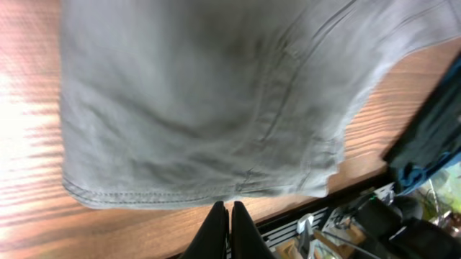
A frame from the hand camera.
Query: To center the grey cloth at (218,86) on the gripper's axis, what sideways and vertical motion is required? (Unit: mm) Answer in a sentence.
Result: Move 8 millimetres to the left and 29 millimetres up.
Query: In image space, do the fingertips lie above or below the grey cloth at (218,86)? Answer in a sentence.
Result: The fingertips appear below the grey cloth at (218,86) in the image.
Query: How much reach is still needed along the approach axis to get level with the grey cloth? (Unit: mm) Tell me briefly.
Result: Approx. 85 millimetres.
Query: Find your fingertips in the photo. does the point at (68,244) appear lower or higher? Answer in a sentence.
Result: In the photo, the point at (68,244) appears lower than the fingertips.
